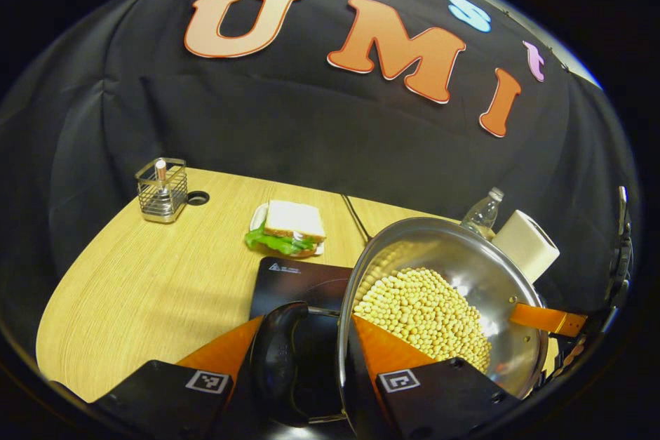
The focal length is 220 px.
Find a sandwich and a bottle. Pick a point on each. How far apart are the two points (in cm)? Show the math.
Sandwich: at (290, 232), depth ≈ 37.1 cm
Bottle: at (480, 218), depth ≈ 34.6 cm
Gap in the image plane ≈ 38.1 cm
Depth gap = 37.1 - 34.6 = 2.5 cm
Distance = sqrt(gap in the image plane^2 + depth gap^2) = sqrt(38.1^2 + 2.5^2) = 38.2 cm
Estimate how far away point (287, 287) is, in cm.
27.1
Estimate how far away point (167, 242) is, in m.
0.33
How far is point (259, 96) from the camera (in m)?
0.49
